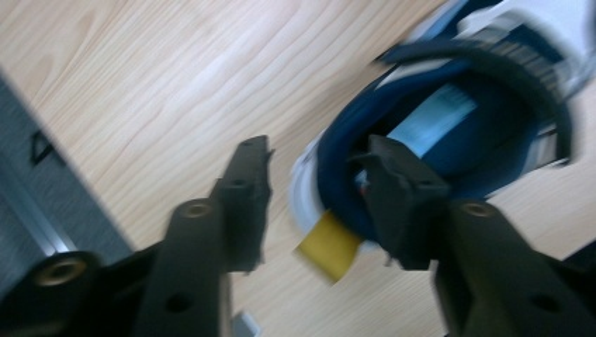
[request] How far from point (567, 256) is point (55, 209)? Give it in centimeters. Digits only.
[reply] 137.6
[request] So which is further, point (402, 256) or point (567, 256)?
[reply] point (567, 256)
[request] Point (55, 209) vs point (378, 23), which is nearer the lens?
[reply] point (378, 23)
